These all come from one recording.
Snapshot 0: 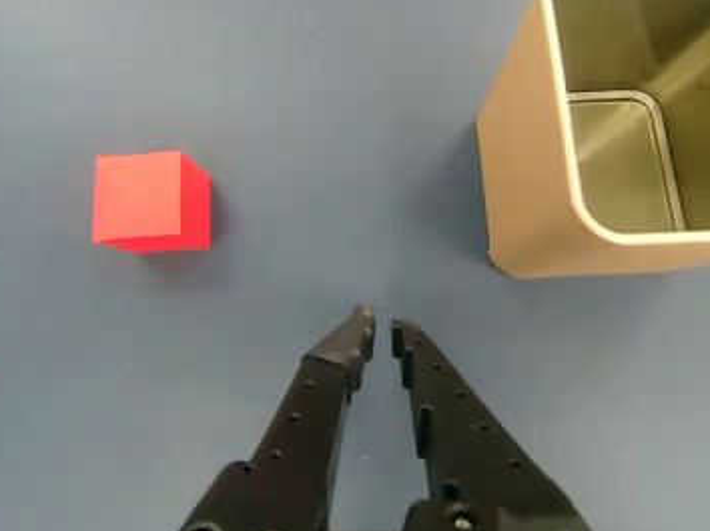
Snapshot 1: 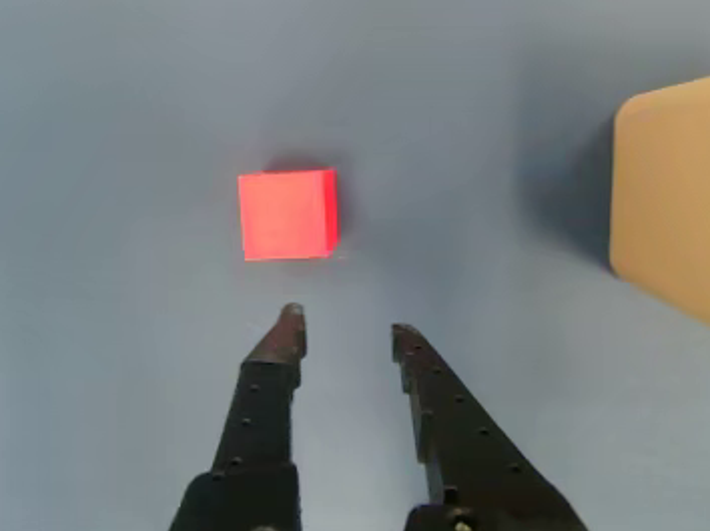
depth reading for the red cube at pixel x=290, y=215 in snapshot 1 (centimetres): 16.3
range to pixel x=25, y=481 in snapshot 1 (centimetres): 21.7
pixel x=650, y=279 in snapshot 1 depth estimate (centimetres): 15.1
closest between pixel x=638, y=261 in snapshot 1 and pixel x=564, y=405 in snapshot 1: pixel x=638, y=261 in snapshot 1
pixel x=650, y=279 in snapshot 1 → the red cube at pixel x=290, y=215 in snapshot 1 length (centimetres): 11.4
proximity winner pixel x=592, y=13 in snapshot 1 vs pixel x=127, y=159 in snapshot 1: pixel x=592, y=13 in snapshot 1
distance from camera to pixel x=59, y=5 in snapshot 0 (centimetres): 20.7
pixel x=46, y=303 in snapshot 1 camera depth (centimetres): 20.3
